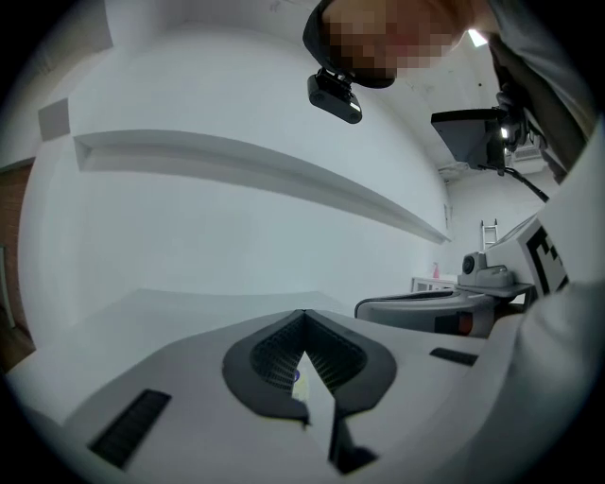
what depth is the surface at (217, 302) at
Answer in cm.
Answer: 61.0 centimetres from the camera.
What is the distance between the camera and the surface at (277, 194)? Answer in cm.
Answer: 79.6 centimetres, roughly.
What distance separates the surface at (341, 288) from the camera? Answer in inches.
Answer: Depth: 39.1 inches.
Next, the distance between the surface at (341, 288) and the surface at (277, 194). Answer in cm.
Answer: About 78.1 centimetres.
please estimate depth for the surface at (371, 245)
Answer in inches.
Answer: The surface at (371, 245) sits about 45.5 inches away.
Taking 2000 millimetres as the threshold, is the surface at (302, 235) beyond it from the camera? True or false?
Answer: false
